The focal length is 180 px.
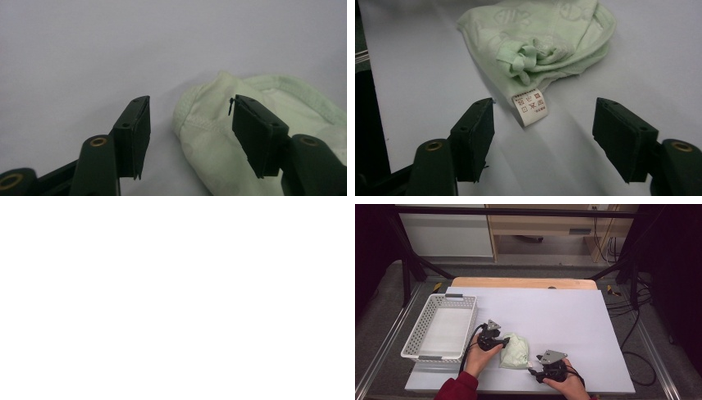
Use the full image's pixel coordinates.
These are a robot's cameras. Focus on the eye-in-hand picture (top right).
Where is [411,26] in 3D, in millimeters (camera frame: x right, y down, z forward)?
(-118, -72, 178)

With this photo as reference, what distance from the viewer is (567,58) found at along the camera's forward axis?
0.134 metres

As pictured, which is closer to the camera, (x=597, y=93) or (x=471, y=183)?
(x=471, y=183)

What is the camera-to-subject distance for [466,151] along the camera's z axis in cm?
6.4

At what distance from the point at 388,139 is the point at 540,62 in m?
0.113

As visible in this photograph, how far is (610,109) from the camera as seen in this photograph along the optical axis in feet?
0.262

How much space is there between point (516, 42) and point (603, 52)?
0.080 m

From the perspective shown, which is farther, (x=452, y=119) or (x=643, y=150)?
(x=452, y=119)

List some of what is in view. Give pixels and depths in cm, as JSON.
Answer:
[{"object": "garment", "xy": [539, 36], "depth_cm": 13.7}, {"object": "white care label", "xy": [530, 106], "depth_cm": 12.1}]

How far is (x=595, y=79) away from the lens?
14.3cm

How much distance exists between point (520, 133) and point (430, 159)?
68 millimetres

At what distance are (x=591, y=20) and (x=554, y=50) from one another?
0.075 metres

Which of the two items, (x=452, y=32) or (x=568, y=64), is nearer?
(x=568, y=64)

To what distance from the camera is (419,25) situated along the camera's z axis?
0.585 ft

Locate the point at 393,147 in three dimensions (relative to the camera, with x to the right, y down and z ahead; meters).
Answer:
(-0.085, 0.032, 0.112)

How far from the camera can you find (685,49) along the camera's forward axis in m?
0.162

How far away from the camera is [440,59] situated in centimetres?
15.3

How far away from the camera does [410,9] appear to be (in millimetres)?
194
